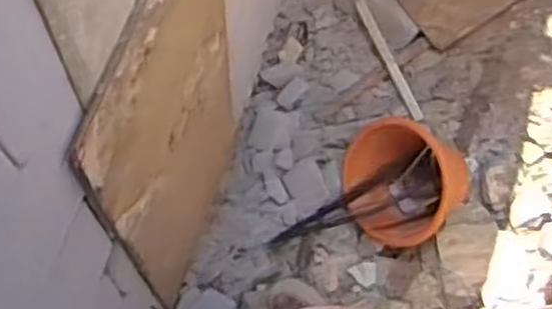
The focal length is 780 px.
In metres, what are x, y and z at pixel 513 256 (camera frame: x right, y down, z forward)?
(0.487, 0.209, 1.651)

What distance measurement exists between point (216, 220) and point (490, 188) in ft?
1.980

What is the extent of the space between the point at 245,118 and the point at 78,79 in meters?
1.127

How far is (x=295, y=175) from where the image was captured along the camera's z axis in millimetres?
1755

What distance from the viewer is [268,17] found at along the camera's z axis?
6.220ft

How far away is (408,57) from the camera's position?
1.830 meters

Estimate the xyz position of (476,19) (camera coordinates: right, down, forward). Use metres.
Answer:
(0.456, -0.309, 1.813)

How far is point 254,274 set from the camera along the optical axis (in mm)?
1652

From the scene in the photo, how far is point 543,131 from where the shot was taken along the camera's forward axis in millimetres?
1777

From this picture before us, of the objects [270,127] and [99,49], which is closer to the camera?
[99,49]

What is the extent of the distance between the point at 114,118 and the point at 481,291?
101.5 centimetres

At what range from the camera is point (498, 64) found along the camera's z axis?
5.891 ft

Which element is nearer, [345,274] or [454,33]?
[345,274]

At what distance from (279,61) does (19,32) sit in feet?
4.362

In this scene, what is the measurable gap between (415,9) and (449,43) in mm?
122

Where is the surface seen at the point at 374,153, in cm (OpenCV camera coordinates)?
(20.3, -0.3, 164.5)

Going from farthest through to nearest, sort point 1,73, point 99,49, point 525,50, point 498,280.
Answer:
point 525,50
point 498,280
point 99,49
point 1,73

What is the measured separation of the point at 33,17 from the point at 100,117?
20.6cm

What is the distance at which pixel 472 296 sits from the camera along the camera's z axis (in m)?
1.573

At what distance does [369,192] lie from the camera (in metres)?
1.682

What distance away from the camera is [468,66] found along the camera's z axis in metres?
1.809

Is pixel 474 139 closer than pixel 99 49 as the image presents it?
No

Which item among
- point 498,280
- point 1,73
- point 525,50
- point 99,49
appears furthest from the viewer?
point 525,50
